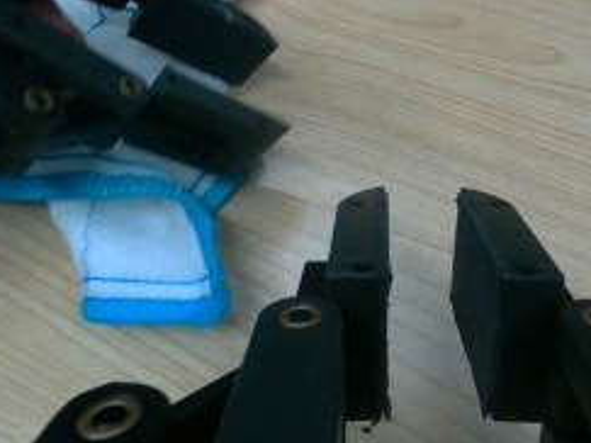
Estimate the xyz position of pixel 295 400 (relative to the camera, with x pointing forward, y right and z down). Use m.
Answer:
(0.057, 0.000, 0.019)

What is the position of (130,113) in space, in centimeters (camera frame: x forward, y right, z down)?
(12.7, -3.7, -2.5)

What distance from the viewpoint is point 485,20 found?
20.5cm

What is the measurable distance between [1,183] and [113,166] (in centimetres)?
4.2

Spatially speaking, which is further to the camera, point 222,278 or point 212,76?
point 212,76

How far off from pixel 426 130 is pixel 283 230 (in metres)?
0.061

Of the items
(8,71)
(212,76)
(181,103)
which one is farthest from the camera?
(212,76)

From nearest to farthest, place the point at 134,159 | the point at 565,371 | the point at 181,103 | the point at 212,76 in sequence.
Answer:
the point at 565,371
the point at 181,103
the point at 134,159
the point at 212,76

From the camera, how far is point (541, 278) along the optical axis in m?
0.070

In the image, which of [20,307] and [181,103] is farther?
[20,307]

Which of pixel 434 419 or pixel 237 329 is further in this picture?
pixel 237 329

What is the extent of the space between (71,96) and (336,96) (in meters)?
0.095

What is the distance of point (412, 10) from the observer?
0.213m

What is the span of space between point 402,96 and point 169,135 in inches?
3.39

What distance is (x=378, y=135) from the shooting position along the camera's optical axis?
0.178 meters

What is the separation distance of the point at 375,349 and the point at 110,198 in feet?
0.331

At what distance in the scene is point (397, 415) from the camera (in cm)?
12.8

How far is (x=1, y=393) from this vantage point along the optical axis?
0.146 m

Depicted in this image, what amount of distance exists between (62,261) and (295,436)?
13.3cm

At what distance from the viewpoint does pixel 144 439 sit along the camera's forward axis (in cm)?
5.8

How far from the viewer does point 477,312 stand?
83mm

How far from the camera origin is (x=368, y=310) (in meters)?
0.076

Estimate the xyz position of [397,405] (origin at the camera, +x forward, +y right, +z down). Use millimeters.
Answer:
(129, 26, 45)
